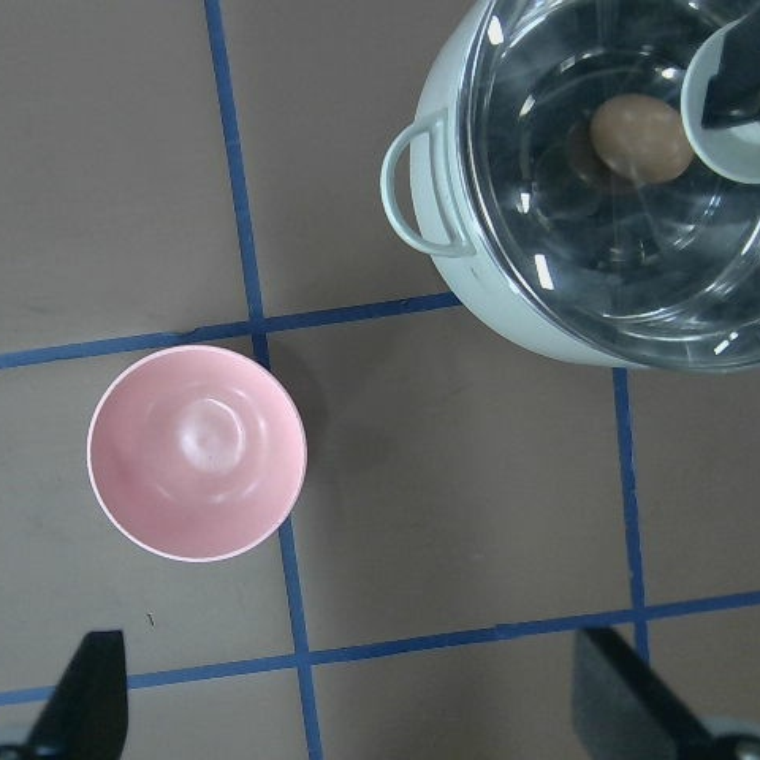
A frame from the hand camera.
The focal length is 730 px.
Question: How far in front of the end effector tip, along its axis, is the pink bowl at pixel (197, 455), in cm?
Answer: 33.5cm

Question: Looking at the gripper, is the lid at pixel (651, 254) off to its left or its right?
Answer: right

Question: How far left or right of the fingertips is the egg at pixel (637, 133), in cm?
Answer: right: 18.6cm

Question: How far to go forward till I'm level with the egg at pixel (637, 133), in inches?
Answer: 10.8in

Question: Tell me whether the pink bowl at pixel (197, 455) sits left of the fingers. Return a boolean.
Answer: true

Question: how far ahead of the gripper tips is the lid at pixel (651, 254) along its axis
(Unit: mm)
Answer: 285mm

